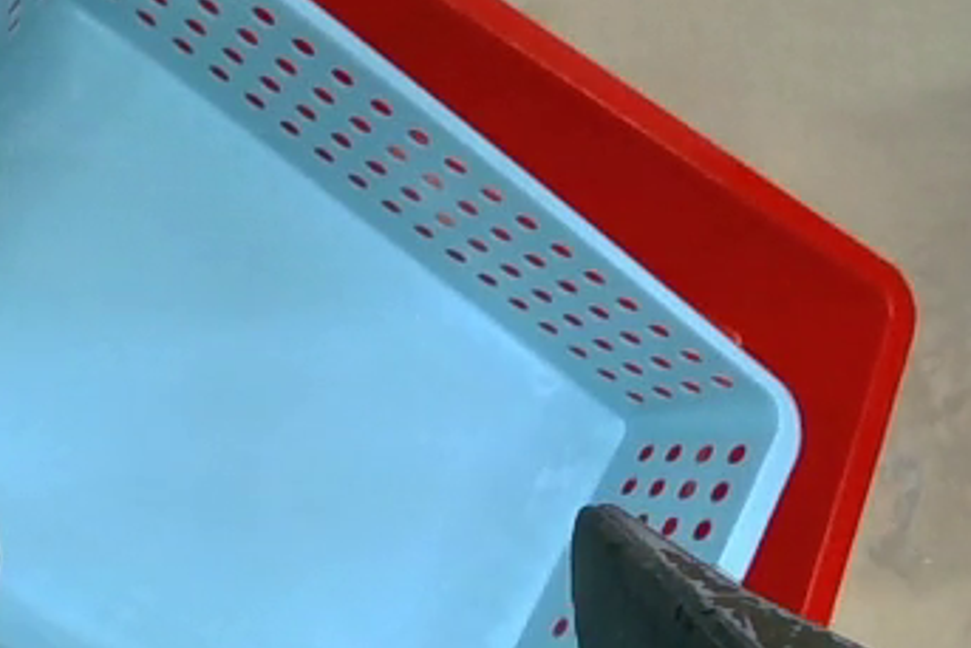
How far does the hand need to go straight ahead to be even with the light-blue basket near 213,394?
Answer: 167 millimeters.
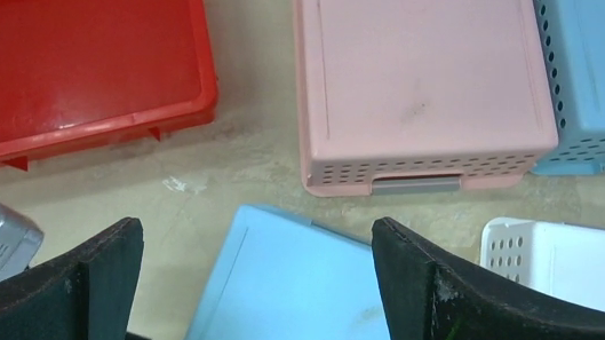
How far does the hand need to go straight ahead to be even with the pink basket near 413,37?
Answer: 241 millimeters.
